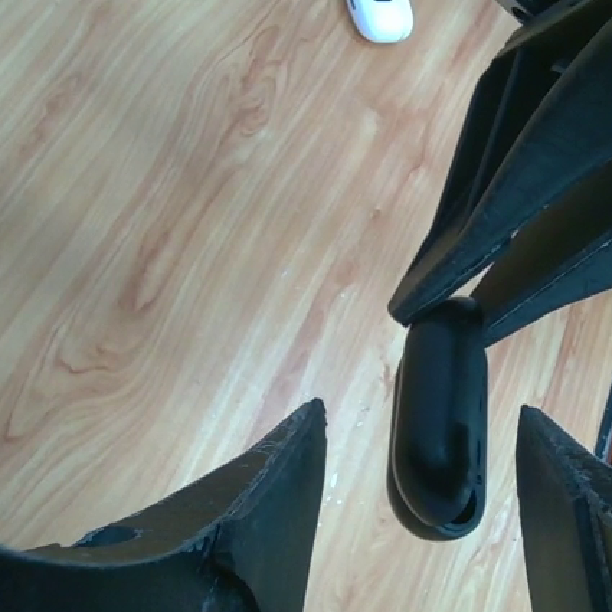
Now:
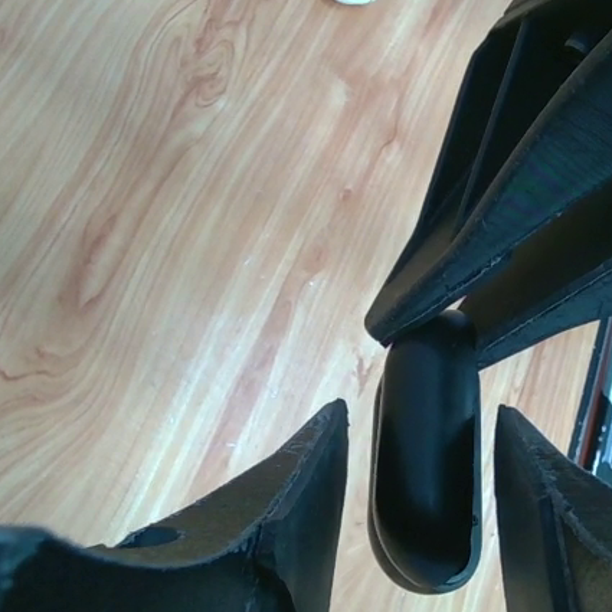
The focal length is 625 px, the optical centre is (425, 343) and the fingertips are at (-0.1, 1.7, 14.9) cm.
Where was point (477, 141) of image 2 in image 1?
[481, 151]
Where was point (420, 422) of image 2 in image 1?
[434, 390]
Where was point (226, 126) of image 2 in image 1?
[268, 152]
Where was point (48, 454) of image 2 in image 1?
[104, 440]
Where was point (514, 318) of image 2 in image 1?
[514, 299]
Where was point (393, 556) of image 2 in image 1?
[408, 497]
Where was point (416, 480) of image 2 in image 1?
[429, 436]
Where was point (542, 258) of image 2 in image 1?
[534, 246]
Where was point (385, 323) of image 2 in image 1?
[405, 305]
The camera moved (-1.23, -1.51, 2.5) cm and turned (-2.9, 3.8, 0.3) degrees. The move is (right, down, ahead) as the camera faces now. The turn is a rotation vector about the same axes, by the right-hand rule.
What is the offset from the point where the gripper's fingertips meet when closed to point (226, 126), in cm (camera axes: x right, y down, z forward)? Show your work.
In image 1: (268, 152)
Lens distortion: small, but there's too little parallax to triangulate reliably
Depth by eye ≈ 34.4 cm
Right of the camera = (x − centre x) × depth ÷ focal length = (226 − 425) × 34.4 ÷ 625 = -11.0 cm
Down from the camera = (y − centre y) × depth ÷ focal length = (126 − 343) × 34.4 ÷ 625 = -11.9 cm
Offset = (right, down, depth) − fingertips = (-11.0, -11.9, 34.4) − (-0.1, 1.7, 14.9) = (-10.9, -13.6, 19.5) cm
If I closed now, would that point be between the fingertips? no
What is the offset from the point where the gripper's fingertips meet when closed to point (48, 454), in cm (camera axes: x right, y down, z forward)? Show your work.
In image 1: (104, 440)
Lens distortion: small
Without the rotation = (104, 440) rotated by (2.9, -3.8, -0.3) degrees = (53, 413)
Parallax in y = 413 − 454 = -41 px
Pixels from centre = 413 − 343 = 70 px
Depth = (focal length × move down − pixels from centre × move ahead) ÷ parallax = (625 × (-1.51) − 70 × 2.5) ÷ (-41) = (-943.75 − 175) ÷ (-41) = -1118.75 ÷ (-41) = 27.3 cm
Right of the camera ≈ -16.7 cm
Down from the camera ≈ 4.9 cm
Offset = (right, down, depth) − fingertips = (-16.7, 4.9, 27.3) − (-0.1, 1.7, 14.9) = (-16.6, 3.2, 12.4) cm
If I closed now, would that point be between the fingertips? no
